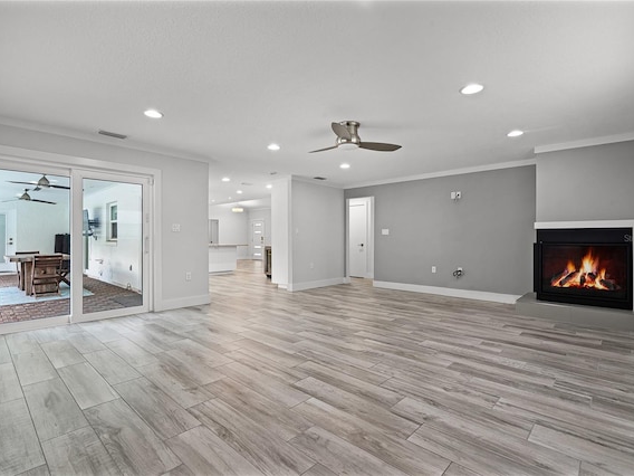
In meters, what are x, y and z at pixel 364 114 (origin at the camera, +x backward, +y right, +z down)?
(-3.44, 0.50, -1.31)

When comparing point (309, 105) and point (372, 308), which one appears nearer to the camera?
point (309, 105)

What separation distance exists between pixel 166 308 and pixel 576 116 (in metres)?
5.84

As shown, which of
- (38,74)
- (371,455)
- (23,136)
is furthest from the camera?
(23,136)

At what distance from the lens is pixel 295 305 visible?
5.40 metres

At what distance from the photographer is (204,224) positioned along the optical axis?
5.37 m

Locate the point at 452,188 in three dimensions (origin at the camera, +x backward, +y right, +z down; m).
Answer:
(-6.50, 2.70, -0.99)

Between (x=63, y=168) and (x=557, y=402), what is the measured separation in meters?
5.60

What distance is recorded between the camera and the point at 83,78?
2.60 meters

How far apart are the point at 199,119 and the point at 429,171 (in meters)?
4.66

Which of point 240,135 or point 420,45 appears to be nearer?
point 420,45

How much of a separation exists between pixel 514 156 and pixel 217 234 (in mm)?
12224

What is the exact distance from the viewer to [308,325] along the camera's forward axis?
4.15 metres

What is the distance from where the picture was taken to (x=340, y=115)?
136 inches

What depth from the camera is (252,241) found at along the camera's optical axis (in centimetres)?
1538

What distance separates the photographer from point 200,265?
5.34 metres

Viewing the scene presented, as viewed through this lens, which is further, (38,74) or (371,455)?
(38,74)

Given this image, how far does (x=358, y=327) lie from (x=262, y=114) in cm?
277

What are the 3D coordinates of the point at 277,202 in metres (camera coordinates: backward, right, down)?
(-7.27, -0.91, -0.80)

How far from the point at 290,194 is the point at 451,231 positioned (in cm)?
339

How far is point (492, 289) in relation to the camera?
6014 mm

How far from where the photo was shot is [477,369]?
111 inches

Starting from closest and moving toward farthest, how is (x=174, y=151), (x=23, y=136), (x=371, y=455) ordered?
1. (x=371, y=455)
2. (x=23, y=136)
3. (x=174, y=151)
